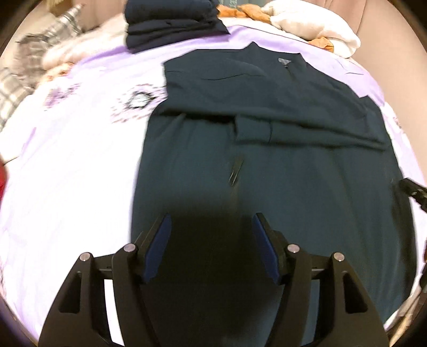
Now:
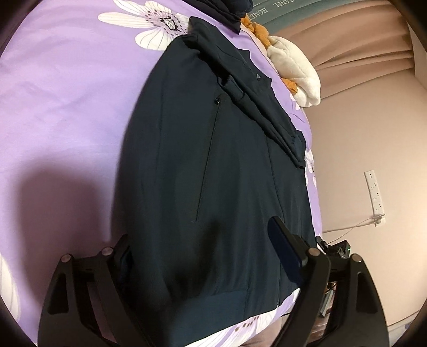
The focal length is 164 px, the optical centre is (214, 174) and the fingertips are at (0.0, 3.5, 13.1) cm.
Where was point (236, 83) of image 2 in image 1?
[253, 121]
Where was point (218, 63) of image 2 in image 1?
[212, 114]
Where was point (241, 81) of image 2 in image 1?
[257, 110]
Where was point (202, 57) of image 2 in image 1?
[192, 116]
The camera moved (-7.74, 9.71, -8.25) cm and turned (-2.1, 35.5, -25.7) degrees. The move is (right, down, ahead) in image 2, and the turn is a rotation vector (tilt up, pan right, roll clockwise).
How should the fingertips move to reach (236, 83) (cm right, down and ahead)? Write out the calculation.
Match in image 1: (253, 121)
Lens distortion: significant, but it mostly cancels in the depth
Corrected for the turn = (253, 121) rotated by (2.1, -35.5, 25.7) degrees = (173, 113)
Parallax in x = 173 − 236 = -63 px
Pixels from centre = 173 − 214 = -41 px
Depth = (focal length × move right − pixels from centre × move ahead) / parallax = (164 × (-7.74) − (-41) × (-8.25)) / (-63) = (-1269.36 − 338.25) / (-63) = -1607.61 / (-63) = 25.5 cm
Right of the camera ≈ 4.0 cm
Down from the camera ≈ -15.8 cm
From the fingertips = (right, down, depth) − fingertips = (4.0, -15.8, 25.5) − (0.0, 3.5, 13.1) = (4.0, -19.3, 12.4) cm
Would closing now pinch that exact spot? no
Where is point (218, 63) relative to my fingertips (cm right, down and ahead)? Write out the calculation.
Match in image 1: (212, 114)
Lens distortion: significant, but it mostly cancels in the depth
Corrected for the turn = (212, 114) rotated by (2.1, -35.5, 25.7) degrees = (135, 77)
Parallax in x = 135 − 218 = -83 px
Pixels from centre = 135 − 214 = -79 px
Depth = (focal length × move right − pixels from centre × move ahead) / parallax = (164 × (-7.74) − (-79) × (-8.25)) / (-83) = (-1269.36 − 651.75) / (-83) = -1921.11 / (-83) = 23.1 cm
Right of the camera ≈ 0.8 cm
Down from the camera ≈ -18.7 cm
From the fingertips = (right, down, depth) − fingertips = (0.8, -18.7, 23.1) − (0.0, 3.5, 13.1) = (0.8, -22.2, 10.0) cm
Would closing now pinch that exact spot? no
